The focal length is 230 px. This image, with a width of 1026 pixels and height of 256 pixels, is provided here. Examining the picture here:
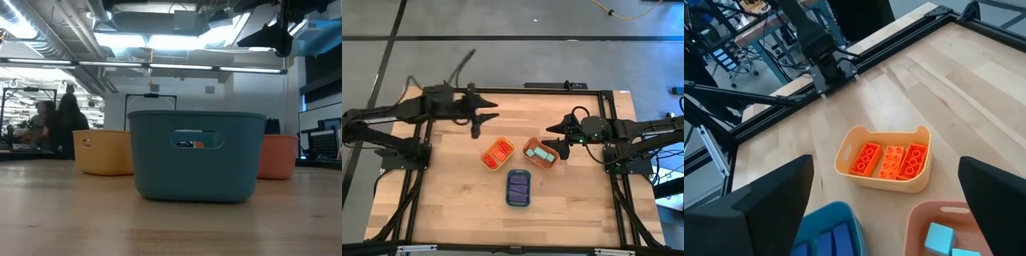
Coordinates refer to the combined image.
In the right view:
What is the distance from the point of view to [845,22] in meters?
2.456

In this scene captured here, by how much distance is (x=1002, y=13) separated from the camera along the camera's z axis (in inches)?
77.81

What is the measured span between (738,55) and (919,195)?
1.925m

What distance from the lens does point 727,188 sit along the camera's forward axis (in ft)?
1.858

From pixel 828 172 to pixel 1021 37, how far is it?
481mm

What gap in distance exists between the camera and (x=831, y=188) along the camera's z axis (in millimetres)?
429

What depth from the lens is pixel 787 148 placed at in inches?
22.45

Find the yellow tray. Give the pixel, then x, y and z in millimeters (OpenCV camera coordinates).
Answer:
(882, 136), at (50, 15, 415)

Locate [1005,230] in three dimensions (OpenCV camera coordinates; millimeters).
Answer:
(50, 34, 74)

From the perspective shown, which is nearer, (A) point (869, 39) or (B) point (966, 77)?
(B) point (966, 77)

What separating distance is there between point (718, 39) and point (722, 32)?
6.6 centimetres

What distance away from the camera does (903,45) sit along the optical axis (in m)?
0.636

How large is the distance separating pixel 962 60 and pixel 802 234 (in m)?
0.477

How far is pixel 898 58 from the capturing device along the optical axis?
623 millimetres

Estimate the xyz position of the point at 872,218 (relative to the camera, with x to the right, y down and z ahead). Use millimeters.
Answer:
(27, 141, 356)

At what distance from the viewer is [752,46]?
173.2 cm

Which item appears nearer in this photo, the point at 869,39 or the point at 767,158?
the point at 767,158

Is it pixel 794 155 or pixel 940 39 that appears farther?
pixel 940 39
